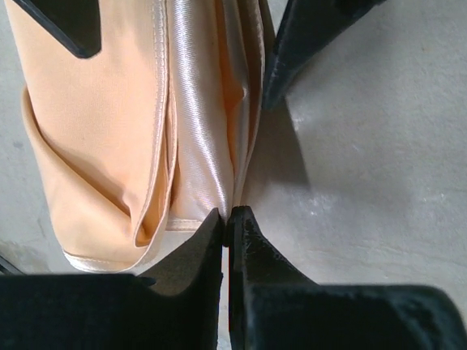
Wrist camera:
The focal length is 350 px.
[request] Which side of the fingers is the cloth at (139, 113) on, and how far over? (Unit: m)
[reply] Left: 0.05 meters.
[request] In the direction the fingers point, how far is the cloth ahead of the jaws? (Unit: m)
[reply] ~0.06 meters.
